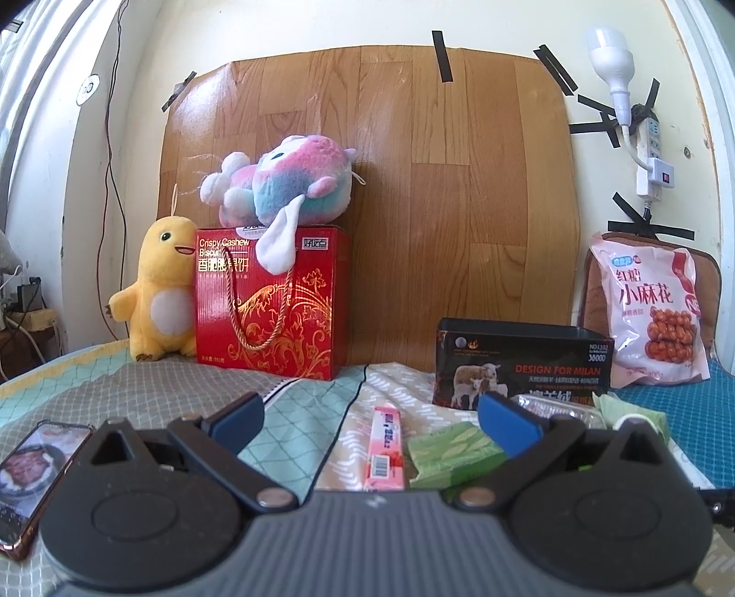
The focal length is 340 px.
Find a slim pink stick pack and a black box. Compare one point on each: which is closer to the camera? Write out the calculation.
Slim pink stick pack: pixel (385, 446), depth ≈ 22.4 cm
Black box: pixel (524, 368), depth ≈ 32.1 cm
Depths: 22.4 < 32.1
Closer to the camera: slim pink stick pack
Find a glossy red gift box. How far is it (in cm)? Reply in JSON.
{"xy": [269, 303], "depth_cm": 41.9}
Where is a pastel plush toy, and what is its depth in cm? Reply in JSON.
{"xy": [285, 179], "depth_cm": 35.9}
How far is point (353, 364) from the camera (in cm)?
52.1
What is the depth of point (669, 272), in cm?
38.5
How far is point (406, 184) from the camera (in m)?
0.474
